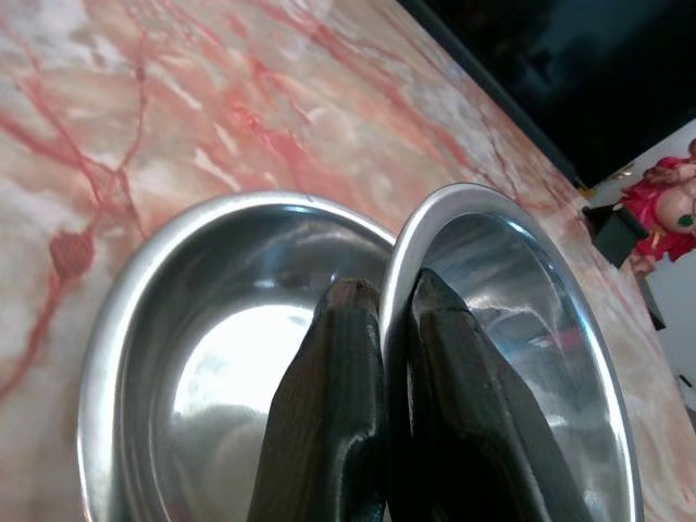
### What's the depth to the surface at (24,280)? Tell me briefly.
I'd say 0.14 m.

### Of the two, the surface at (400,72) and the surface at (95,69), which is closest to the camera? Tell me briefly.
The surface at (95,69) sits closer.

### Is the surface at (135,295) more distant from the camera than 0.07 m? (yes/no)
yes

